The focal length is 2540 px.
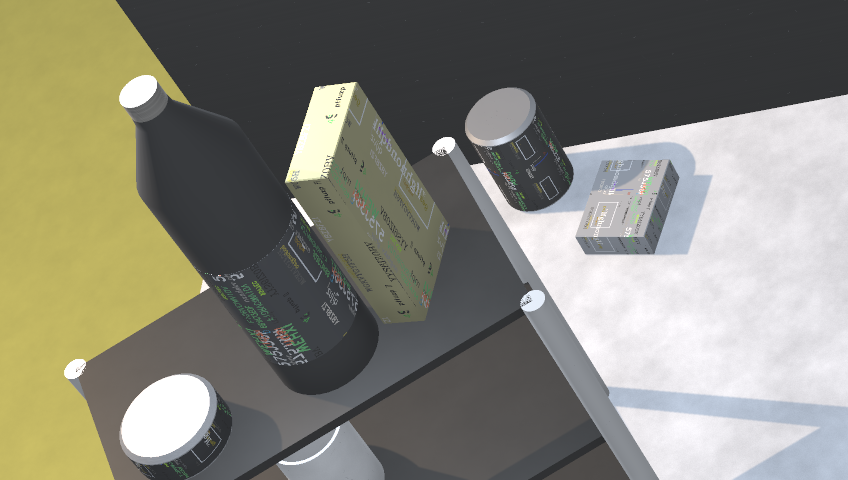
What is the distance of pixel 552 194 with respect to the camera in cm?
249.2

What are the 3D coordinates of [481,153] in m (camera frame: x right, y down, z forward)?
(0.056, -0.083, 2.457)

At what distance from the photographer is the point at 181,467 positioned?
6.399 ft

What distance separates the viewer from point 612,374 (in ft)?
7.669

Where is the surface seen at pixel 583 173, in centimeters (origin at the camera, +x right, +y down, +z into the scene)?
(15.8, -6.6, 251.5)

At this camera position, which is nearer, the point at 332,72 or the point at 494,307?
the point at 494,307

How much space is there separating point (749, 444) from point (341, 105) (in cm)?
55.6

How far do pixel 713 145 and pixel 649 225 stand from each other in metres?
0.123

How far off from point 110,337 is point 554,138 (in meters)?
1.708

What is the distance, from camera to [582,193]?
2498mm

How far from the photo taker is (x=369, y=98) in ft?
8.740

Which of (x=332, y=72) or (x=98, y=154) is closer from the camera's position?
(x=332, y=72)

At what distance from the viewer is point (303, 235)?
6.179ft

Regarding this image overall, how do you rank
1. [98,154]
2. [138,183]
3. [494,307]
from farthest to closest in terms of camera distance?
[98,154]
[494,307]
[138,183]

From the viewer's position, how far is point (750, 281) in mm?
2339

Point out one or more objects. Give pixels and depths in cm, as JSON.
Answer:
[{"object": "can", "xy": [176, 428], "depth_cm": 195.6}, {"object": "bottle", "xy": [248, 241], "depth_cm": 184.0}]

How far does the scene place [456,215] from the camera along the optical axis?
6.649ft

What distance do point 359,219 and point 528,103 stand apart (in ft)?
1.940
